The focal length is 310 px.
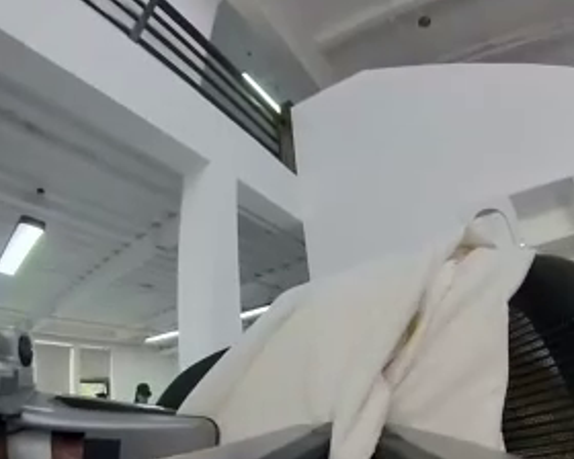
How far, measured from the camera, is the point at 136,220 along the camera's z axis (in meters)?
2.646

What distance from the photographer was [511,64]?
186.3cm

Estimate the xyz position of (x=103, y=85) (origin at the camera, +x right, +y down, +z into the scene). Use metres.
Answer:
(-0.855, -0.667, 1.339)

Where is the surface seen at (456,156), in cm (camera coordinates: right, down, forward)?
(110.6, -51.9, 186.1)

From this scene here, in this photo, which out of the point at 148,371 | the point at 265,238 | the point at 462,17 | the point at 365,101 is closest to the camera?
the point at 365,101

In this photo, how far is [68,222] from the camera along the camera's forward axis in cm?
251.3

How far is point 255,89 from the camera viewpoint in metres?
2.876

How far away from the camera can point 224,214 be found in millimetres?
1712

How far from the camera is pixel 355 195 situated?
87.37 inches

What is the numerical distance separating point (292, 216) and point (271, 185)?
282 millimetres

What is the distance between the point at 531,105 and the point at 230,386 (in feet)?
8.048

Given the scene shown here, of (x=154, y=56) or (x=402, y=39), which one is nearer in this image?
(x=154, y=56)

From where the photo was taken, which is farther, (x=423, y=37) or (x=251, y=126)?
(x=423, y=37)

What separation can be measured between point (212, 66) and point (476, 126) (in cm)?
205.9

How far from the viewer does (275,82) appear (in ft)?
14.693

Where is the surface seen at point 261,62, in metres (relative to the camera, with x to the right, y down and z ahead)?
(-0.437, -2.444, 4.412)

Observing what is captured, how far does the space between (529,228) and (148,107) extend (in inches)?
83.51

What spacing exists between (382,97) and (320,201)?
3.377 ft

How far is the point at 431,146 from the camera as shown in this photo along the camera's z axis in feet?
6.552

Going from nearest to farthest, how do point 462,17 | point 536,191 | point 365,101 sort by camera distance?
point 536,191 → point 365,101 → point 462,17

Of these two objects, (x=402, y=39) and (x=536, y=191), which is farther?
(x=402, y=39)

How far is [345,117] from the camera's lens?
2.569m

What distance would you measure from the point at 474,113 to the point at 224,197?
1.778m
